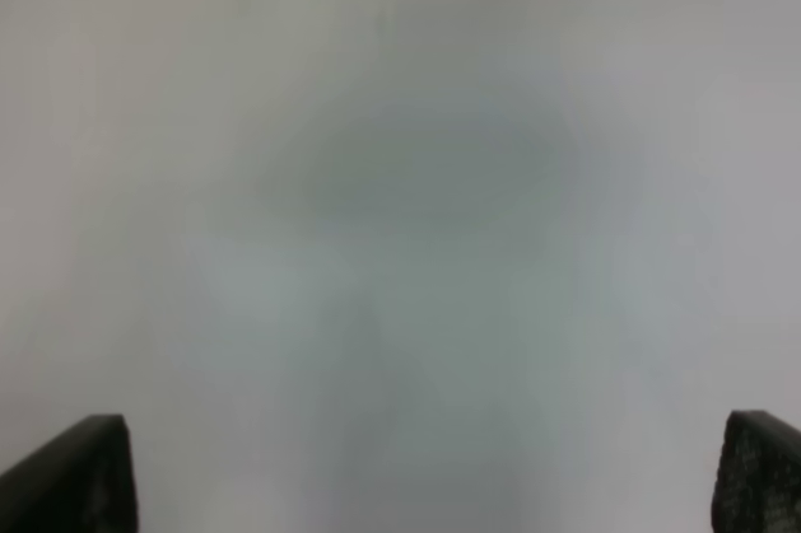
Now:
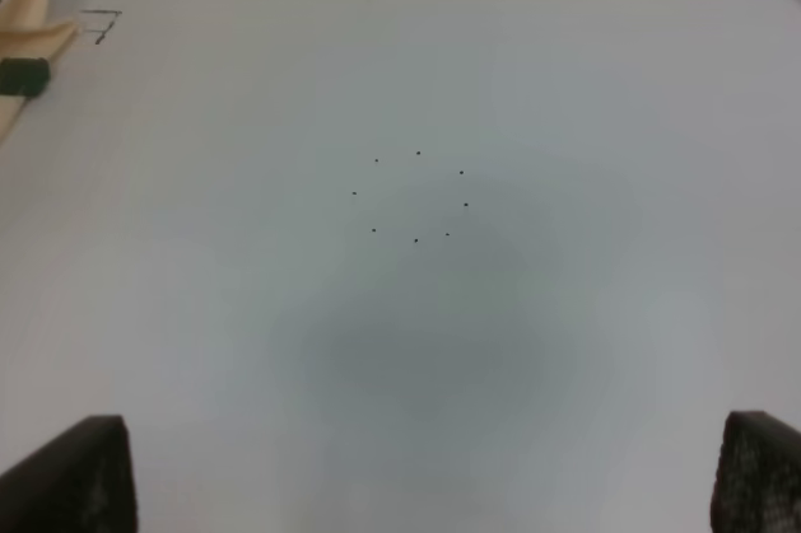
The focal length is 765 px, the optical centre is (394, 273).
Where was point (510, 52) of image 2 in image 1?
out of view
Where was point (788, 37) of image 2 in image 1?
out of view
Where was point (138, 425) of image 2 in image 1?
[114, 291]
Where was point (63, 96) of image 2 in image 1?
out of view
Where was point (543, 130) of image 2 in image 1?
out of view
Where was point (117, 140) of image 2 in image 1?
out of view
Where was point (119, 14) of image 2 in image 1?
out of view
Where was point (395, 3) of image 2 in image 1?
out of view
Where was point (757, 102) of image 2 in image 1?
out of view
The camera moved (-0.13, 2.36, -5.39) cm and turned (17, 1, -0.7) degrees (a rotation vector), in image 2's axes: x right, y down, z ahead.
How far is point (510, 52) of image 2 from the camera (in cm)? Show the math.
Same point in image 1: out of view, so can't triangulate
Estimated depth ≈ 50.4 cm
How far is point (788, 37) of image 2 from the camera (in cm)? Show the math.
Same point in image 1: out of view, so can't triangulate
Estimated depth ≈ 51.1 cm
